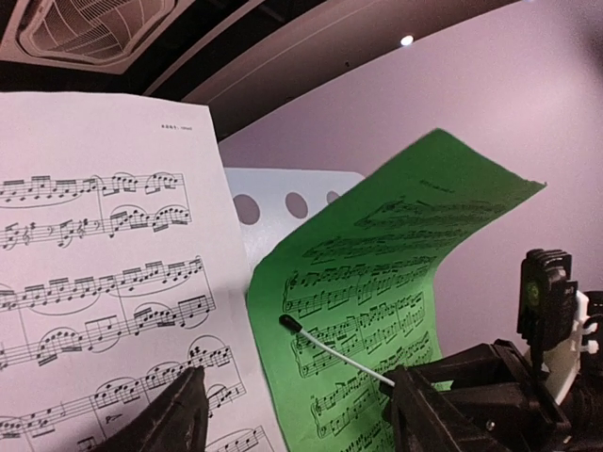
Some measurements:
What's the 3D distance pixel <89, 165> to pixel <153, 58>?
Approx. 2359 mm
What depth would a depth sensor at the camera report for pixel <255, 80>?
Approx. 2637 mm
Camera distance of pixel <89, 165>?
Approx. 126 mm
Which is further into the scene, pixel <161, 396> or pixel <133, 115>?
Pixel <133, 115>
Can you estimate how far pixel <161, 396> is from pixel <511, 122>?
Approx. 654 mm
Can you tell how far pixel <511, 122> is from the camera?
Approx. 497 mm
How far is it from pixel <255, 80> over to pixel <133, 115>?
Approx. 2776 mm
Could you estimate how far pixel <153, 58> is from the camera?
Approx. 1952 mm
